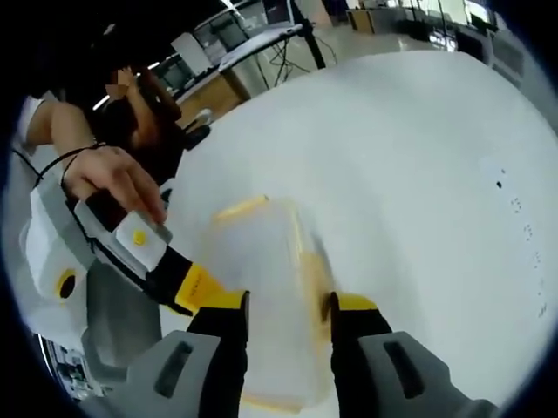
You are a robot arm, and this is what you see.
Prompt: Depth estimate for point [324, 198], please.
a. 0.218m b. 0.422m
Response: a

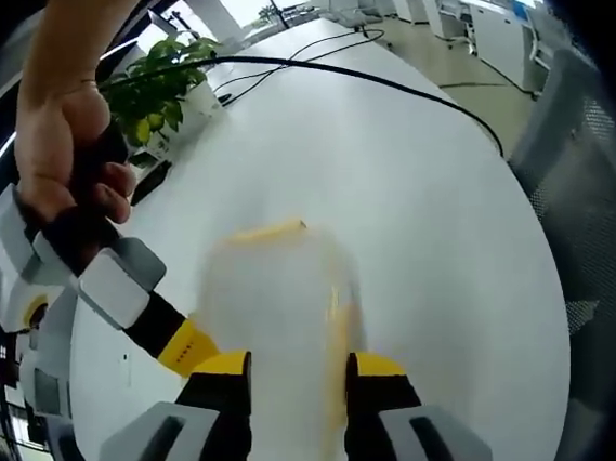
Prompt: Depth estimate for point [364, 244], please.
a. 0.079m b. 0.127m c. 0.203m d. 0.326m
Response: c

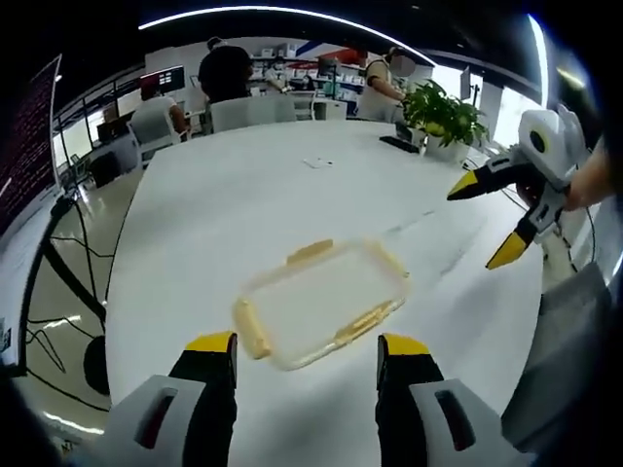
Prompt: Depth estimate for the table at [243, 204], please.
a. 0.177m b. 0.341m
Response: b

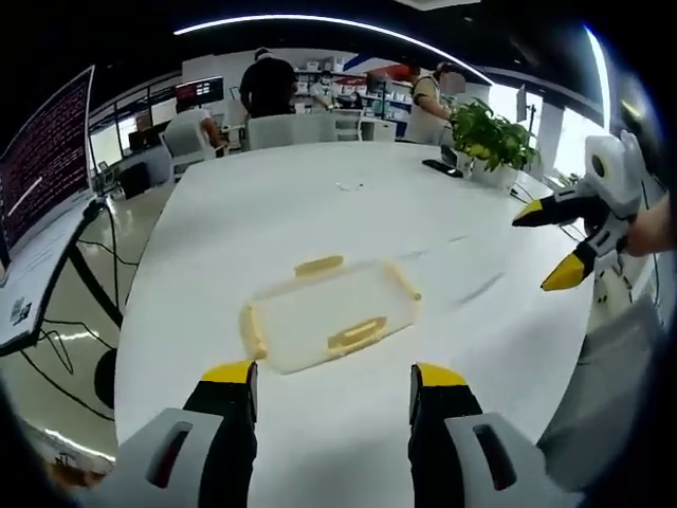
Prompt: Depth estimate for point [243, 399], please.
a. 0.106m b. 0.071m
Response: b

